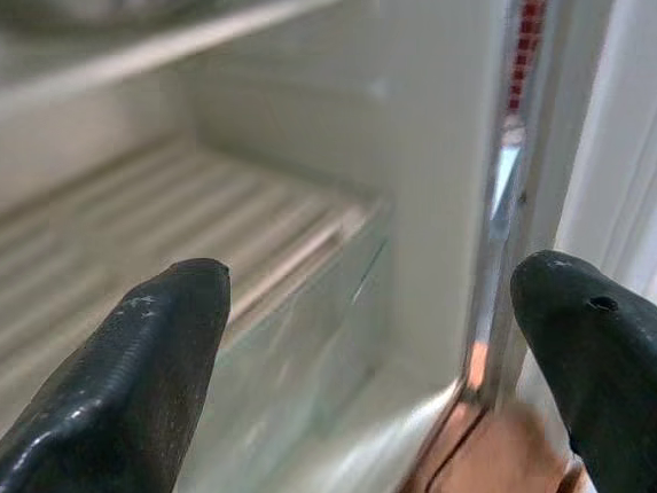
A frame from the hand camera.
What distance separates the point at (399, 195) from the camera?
approximately 414 mm
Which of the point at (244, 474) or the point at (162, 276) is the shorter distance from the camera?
the point at (162, 276)
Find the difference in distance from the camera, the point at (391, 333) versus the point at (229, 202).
approximately 107 mm
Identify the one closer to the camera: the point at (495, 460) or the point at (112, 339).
the point at (112, 339)
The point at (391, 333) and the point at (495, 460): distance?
approximately 179 mm
